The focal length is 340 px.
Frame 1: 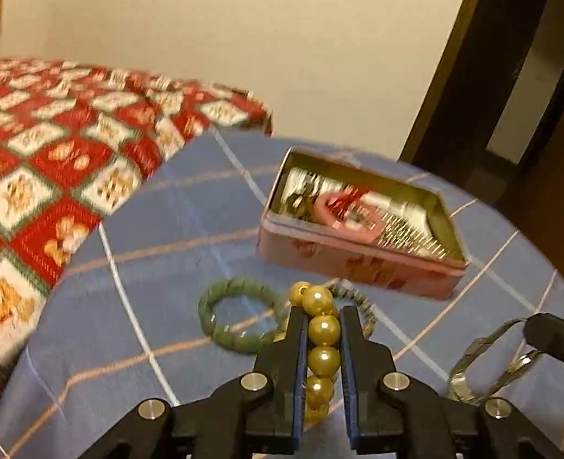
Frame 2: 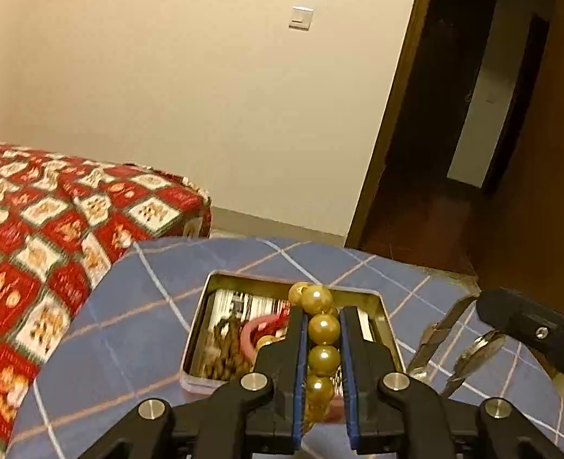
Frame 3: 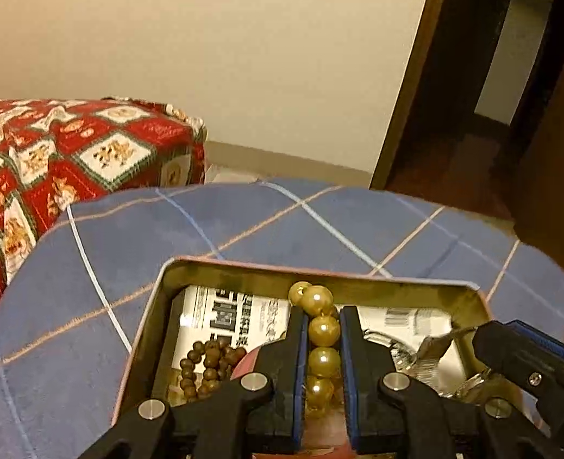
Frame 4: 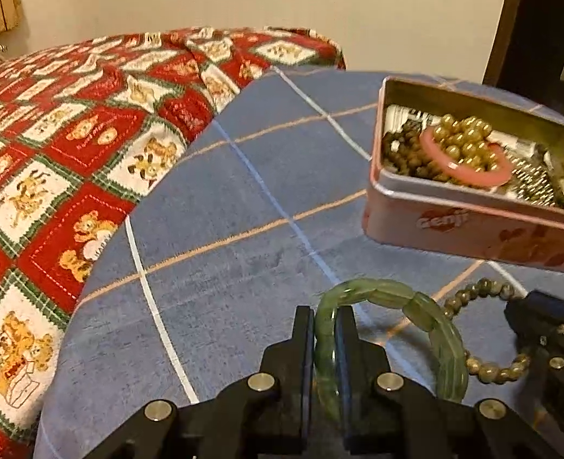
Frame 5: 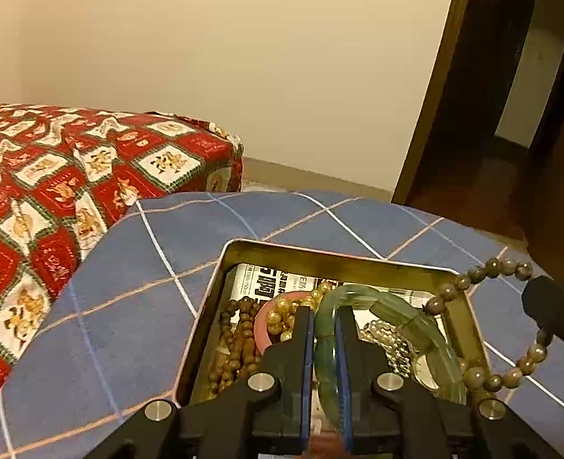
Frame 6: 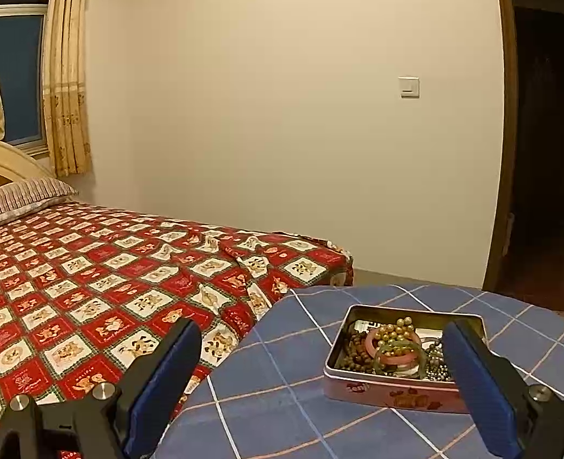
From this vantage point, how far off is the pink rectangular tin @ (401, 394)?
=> About 0.322 m.
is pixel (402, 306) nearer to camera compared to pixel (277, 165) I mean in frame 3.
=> Yes.
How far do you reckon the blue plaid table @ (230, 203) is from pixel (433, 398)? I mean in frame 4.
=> About 0.166 m.
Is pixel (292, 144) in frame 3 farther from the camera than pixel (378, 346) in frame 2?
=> Yes.
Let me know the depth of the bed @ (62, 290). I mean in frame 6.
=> About 0.651 m.
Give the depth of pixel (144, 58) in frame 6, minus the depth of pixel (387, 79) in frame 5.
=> 0.852 m.
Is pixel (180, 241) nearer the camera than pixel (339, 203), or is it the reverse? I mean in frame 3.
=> Pixel (180, 241).
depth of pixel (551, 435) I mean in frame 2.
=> About 0.223 m.
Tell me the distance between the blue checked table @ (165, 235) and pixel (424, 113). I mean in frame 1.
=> About 1.414 m.
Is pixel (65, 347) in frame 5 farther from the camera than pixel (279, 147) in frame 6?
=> No.
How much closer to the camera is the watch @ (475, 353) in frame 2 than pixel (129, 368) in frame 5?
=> 0.072 m.
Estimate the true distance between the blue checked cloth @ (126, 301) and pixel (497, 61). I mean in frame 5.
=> About 3.123 m.
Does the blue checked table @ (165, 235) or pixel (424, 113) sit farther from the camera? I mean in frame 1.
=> Pixel (424, 113).
